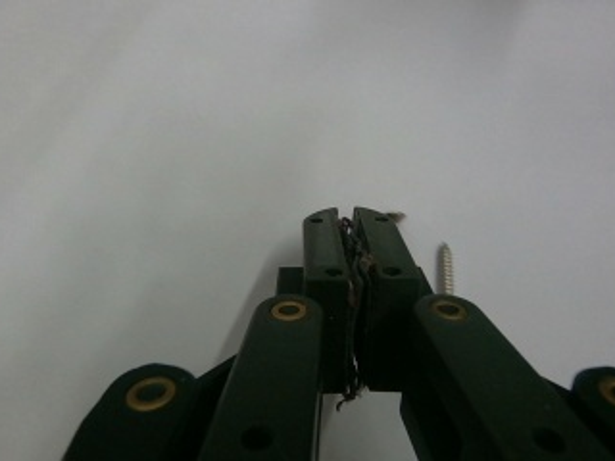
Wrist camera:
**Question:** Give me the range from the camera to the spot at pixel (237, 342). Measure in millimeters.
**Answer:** 105 mm.

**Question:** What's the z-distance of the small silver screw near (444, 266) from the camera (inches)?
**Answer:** 4.6 in.

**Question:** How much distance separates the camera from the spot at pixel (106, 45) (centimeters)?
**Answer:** 13.8 cm.

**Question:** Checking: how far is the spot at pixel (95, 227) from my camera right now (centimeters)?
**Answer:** 11.3 cm.

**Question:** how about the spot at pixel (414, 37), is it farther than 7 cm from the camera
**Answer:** Yep.

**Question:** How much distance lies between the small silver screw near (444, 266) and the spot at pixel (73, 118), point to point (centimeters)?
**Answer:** 11.8 cm.

